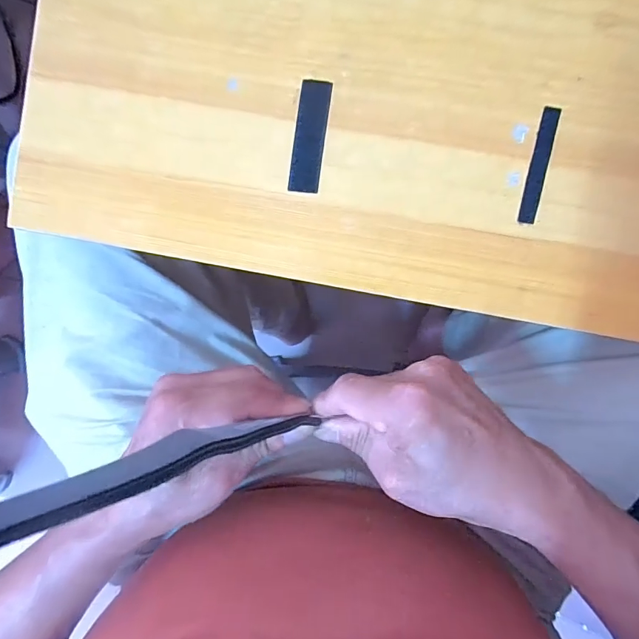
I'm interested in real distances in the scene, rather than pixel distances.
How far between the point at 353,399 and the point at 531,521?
10.7 cm

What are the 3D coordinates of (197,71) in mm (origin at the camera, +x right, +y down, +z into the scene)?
(-79, -160, 271)

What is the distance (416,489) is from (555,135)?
9.00 inches

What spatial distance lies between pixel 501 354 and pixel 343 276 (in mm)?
184

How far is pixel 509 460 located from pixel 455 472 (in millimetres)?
30

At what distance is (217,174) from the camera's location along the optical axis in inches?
10.68

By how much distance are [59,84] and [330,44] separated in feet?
0.576

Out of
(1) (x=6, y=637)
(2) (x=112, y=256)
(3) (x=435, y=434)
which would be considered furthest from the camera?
(2) (x=112, y=256)

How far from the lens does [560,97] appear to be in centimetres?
25.9

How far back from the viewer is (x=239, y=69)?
270mm

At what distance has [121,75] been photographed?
27.0 centimetres

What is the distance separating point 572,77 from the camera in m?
0.257

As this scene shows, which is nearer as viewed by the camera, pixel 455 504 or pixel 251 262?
pixel 455 504

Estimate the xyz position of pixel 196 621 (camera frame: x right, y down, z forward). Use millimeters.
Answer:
(-66, 161, 224)

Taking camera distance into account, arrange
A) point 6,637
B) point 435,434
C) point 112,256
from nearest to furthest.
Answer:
point 435,434
point 6,637
point 112,256

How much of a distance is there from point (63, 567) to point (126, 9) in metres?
0.346

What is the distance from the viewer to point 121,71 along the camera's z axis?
27.1 cm

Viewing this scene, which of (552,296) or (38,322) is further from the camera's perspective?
(38,322)

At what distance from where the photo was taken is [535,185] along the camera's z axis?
0.261 metres

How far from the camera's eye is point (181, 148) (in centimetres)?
27.2

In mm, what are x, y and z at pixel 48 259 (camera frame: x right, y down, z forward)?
(-212, -47, 329)

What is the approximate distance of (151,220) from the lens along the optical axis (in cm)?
27.4

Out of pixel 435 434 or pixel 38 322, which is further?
pixel 38 322
